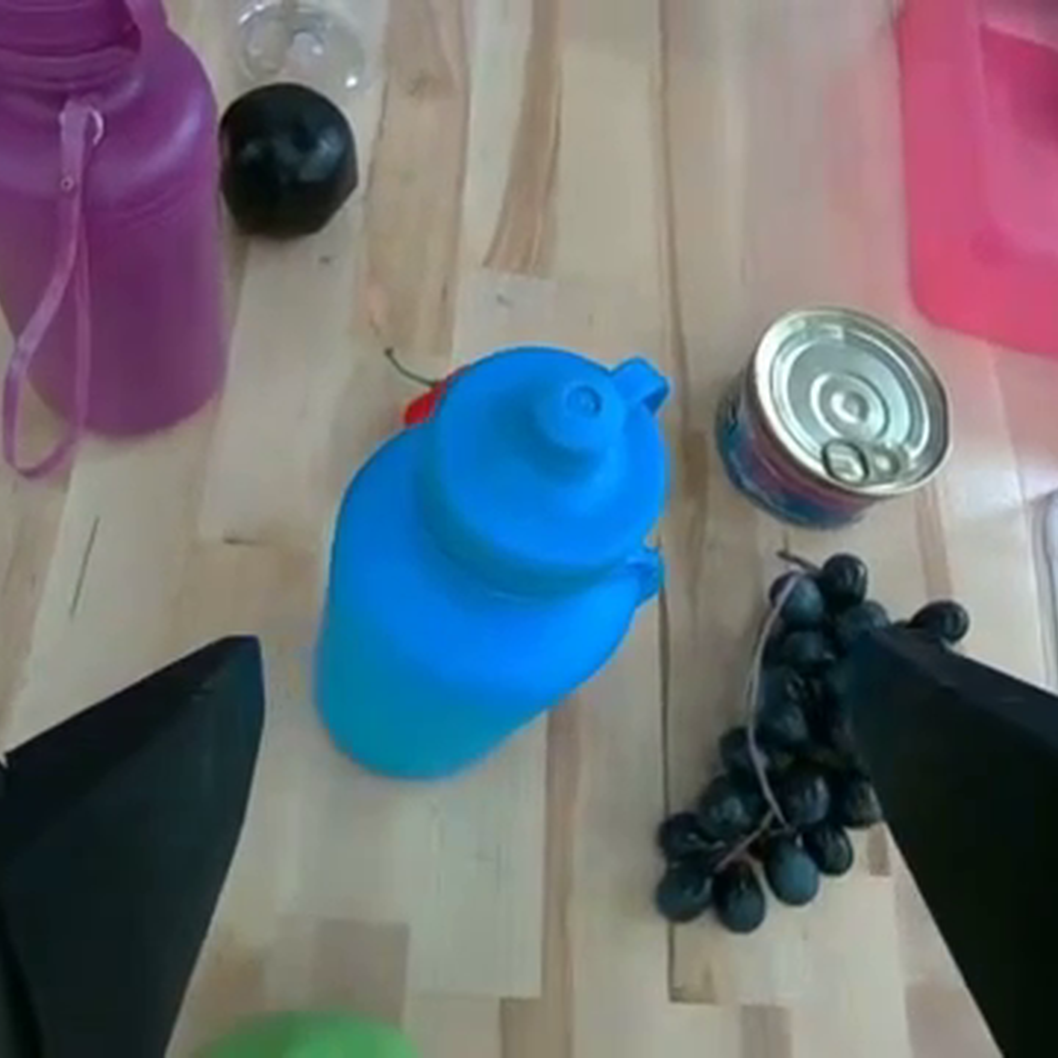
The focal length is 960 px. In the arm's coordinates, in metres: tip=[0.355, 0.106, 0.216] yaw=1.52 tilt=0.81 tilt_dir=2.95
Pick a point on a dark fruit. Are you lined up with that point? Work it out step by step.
Dark fruit: pixel (739, 891)
Where the gripper would land if lowered vertically: (411, 873)
Offset right in the image ≈ 0.108 m
Offset up in the image ≈ -0.005 m
Image right, in the arm's axes = (cos(yaw), sin(yaw)) = (cos(1.52), sin(1.52)) = (0.051, 0.999)
Image up, in the arm's axes = (-sin(yaw), cos(yaw)) = (-0.999, 0.051)
Move = offset right × image right + offset up × image up = 0.108 × (0.051, 0.999) + (-0.005) × (-0.999, 0.051) = (0.011, 0.108) m
Goal = tip + move = (0.355, 0.106) + (0.011, 0.108) = (0.366, 0.214) m
Length of the move = √(0.011² + 0.108²) = 0.109 m
Lined up (within 0.02 m)? 0.109 ≥ 0.02, so no
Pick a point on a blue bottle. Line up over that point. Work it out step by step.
Blue bottle: pixel (498, 571)
Where the gripper would land if lowered vertically: (411, 873)
Offset right in the image ≈ 0.001 m
Offset up in the image ≈ 0.039 m
Image right, in the arm's axes = (cos(yaw), sin(yaw)) = (cos(1.52), sin(1.52)) = (0.051, 0.999)
Image up, in the arm's axes = (-sin(yaw), cos(yaw)) = (-0.999, 0.051)
Move = offset right × image right + offset up × image up = 0.001 × (0.051, 0.999) + 0.039 × (-0.999, 0.051) = (-0.039, 0.003) m
Goal = tip + move = (0.355, 0.106) + (-0.039, 0.003) = (0.316, 0.109) m
Length of the move = √((-0.039)² + 0.003²) = 0.039 m
Lined up already (within 0.02 m)? 0.039 ≥ 0.02, so no
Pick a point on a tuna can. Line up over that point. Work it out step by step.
Tuna can: pixel (836, 407)
Where the gripper would land if lowered vertically: (411, 873)
Offset right in the image ≈ 0.158 m
Offset up in the image ≈ 0.174 m
Image right, in the arm's axes = (cos(yaw), sin(yaw)) = (cos(1.52), sin(1.52)) = (0.051, 0.999)
Image up, in the arm's axes = (-sin(yaw), cos(yaw)) = (-0.999, 0.051)
Move = offset right × image right + offset up × image up = 0.158 × (0.051, 0.999) + 0.174 × (-0.999, 0.051) = (-0.166, 0.167) m
Goal = tip + move = (0.355, 0.106) + (-0.166, 0.167) = (0.189, 0.273) m
Length of the move = √((-0.166)² + 0.167²) = 0.235 m
Lined up already (within 0.02 m)? 0.235 ≥ 0.02, so no
